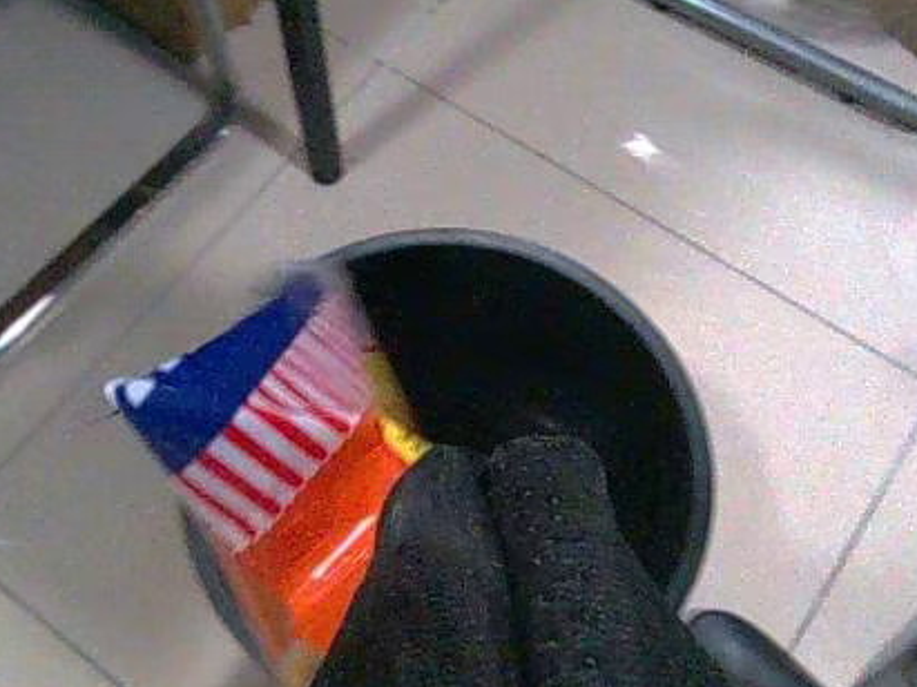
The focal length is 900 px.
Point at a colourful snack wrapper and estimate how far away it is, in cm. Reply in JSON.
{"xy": [280, 447], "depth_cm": 11.6}
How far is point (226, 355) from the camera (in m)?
0.11
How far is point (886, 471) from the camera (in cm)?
71.8
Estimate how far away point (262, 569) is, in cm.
12.4
